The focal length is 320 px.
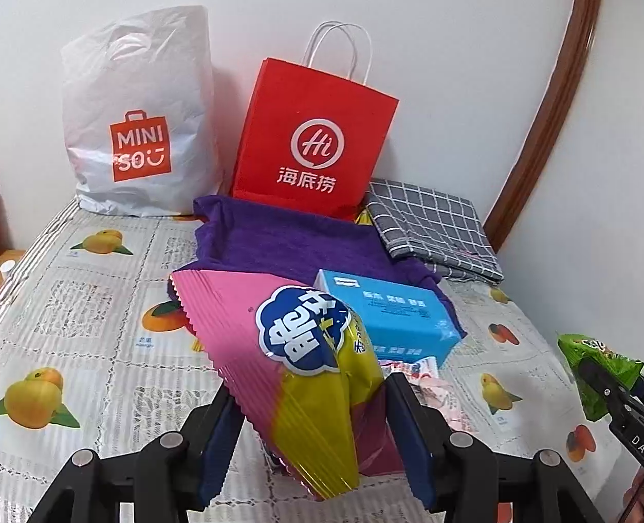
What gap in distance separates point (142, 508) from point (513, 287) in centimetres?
90.4

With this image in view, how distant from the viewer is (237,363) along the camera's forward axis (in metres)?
0.092

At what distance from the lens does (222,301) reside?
109 mm

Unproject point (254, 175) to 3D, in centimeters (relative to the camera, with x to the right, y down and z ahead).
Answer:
(-10.6, -13.8, 48.6)

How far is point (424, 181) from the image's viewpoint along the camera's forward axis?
0.699 m

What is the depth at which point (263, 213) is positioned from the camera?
0.504 metres

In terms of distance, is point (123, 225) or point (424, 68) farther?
point (424, 68)

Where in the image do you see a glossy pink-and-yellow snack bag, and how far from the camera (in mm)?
(299, 373), 91 mm

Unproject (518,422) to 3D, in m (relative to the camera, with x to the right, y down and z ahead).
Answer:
(0.244, 0.188, 0.294)

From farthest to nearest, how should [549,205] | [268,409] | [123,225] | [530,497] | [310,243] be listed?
[549,205] > [310,243] > [123,225] > [268,409] > [530,497]

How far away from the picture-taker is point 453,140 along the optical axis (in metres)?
0.650

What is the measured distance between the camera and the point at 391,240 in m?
0.522

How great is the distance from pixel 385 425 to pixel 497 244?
2.796 feet

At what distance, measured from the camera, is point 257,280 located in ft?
0.391

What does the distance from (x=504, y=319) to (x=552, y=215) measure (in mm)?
364

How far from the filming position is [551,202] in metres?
0.651

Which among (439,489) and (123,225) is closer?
(439,489)

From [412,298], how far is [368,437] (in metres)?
0.252
